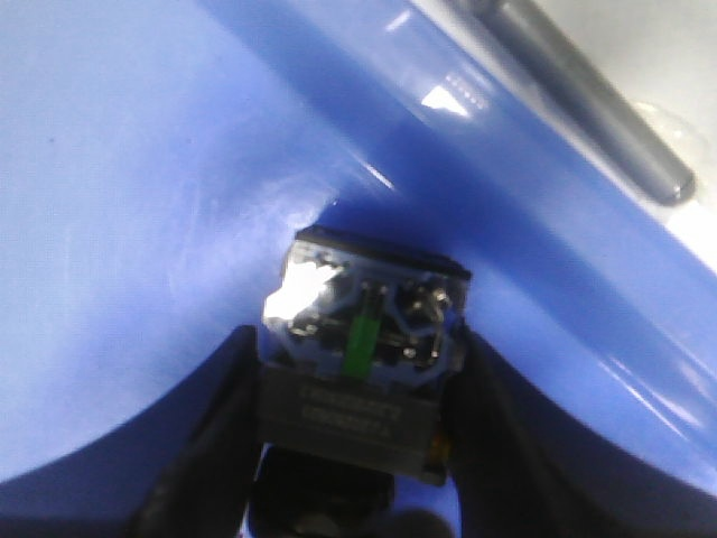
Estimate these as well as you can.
From the lens, point [380, 362] is about 10.4 cm away.
Between point [353, 393] and point [454, 503], the one closer to the camera is point [353, 393].
The distance between the camera and point [654, 35] comes out to 11.8 cm.
